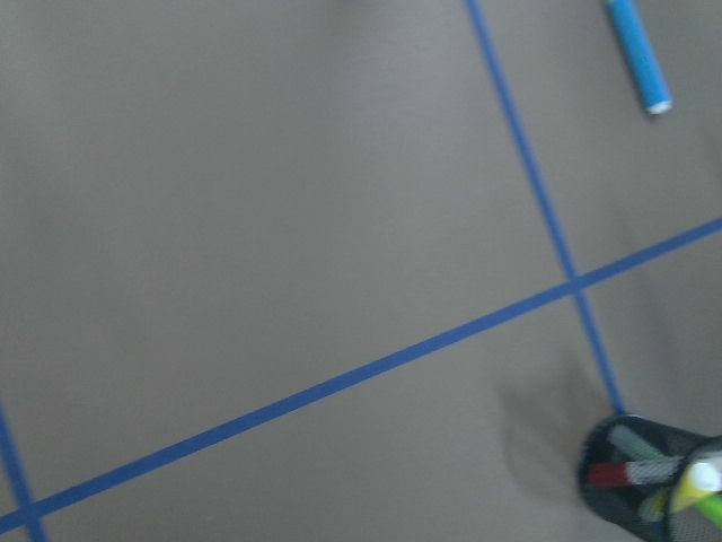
The image puts the spot at (104,45) at a depth of 35.7 cm.
The spot at (466,401) lies at roughly 38.4 cm from the camera.
The camera sees the spot at (582,77) at a depth of 42.1 cm.
The spot at (358,94) has a depth from the camera of 38.7 cm.
From the lens, the spot at (201,47) is about 36.9 cm away.
